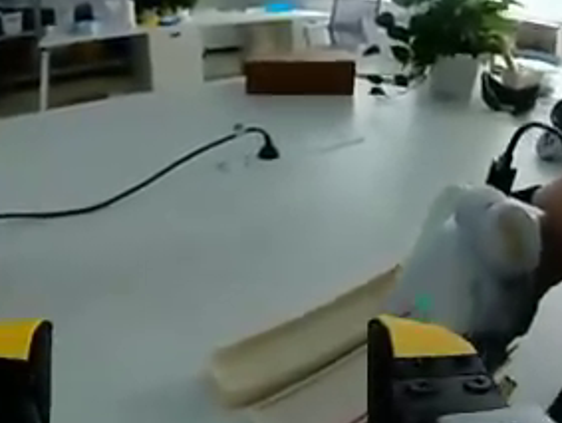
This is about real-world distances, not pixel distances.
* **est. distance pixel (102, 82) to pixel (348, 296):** 4430 millimetres
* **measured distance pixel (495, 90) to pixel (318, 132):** 545 millimetres
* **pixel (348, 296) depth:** 409 millimetres
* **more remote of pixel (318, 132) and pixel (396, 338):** Pixel (318, 132)
